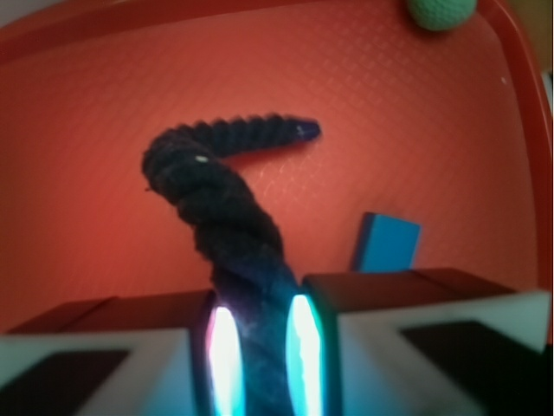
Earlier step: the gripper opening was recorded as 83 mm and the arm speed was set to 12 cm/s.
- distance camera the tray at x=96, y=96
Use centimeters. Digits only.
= 15.9
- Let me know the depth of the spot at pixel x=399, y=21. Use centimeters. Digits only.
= 16.7
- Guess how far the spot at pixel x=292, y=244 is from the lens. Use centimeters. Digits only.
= 16.5
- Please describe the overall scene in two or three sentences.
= A red tray with a textured surface fills most of the view, and the jaws of a gripper appear at the bottom with bright reflections on their inner sides. A dark, twisted, rope-like object extends from between the jaws and bends toward a ridged, tapering end. A blue block lies to the right, and a green textured ball is partly visible at the top edge.
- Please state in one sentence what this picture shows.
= The picture shows a gripper's jaws around a dark, twisted, rope-like object in a red tray, with a blue block and part of a green textured ball also in view.
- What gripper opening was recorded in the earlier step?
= 83 mm
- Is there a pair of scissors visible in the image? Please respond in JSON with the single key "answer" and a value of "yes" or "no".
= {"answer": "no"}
